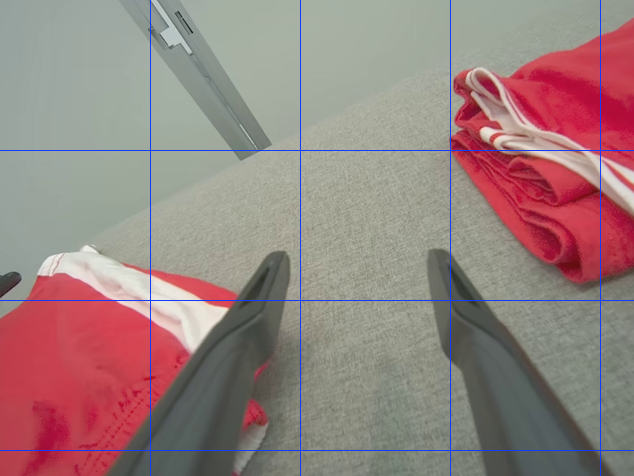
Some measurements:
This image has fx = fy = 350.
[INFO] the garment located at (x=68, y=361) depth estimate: 20.1 centimeters
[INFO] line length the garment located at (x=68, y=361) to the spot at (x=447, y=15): 67.7 centimeters
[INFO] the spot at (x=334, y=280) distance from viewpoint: 17.8 centimeters
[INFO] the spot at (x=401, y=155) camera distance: 22.9 centimeters
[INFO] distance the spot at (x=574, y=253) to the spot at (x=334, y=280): 10.4 centimeters
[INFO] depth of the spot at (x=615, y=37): 17.1 centimeters
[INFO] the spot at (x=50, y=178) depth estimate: 70.0 centimeters
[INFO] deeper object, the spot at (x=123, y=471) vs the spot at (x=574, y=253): The spot at (x=574, y=253)
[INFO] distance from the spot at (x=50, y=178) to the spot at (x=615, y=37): 85.8 centimeters
